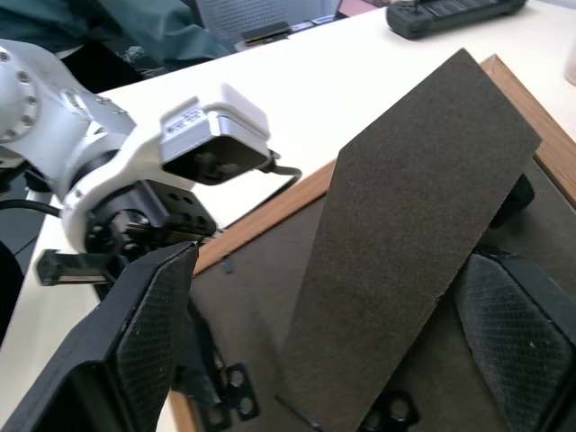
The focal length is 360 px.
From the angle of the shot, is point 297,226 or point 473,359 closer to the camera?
point 473,359

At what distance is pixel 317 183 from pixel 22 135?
0.556ft

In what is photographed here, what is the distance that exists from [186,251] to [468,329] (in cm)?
7.3

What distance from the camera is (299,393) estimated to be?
110mm

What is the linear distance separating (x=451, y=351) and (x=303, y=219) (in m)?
0.061

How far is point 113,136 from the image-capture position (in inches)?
7.69

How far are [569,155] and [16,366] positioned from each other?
0.350m

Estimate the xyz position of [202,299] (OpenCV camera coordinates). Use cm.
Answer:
(-3.2, 3.4, 14.3)

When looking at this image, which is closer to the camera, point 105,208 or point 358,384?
point 358,384

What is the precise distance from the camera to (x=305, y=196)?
0.128 m

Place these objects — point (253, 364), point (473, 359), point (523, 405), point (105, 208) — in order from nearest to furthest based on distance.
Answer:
point (523, 405), point (473, 359), point (253, 364), point (105, 208)

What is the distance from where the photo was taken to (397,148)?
98 millimetres

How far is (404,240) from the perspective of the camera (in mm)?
96

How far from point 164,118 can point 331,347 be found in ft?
0.385

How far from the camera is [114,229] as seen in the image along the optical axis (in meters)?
0.153

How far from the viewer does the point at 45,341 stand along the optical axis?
0.273m

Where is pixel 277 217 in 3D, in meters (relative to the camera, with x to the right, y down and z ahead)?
(-0.002, 0.001, 0.132)

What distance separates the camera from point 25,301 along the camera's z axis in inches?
12.01

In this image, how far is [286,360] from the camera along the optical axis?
0.113 meters

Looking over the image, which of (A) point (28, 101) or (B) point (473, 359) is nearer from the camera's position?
(B) point (473, 359)

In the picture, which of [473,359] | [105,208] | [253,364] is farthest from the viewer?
[105,208]

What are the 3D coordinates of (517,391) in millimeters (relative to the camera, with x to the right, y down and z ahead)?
(47, 35, 70)
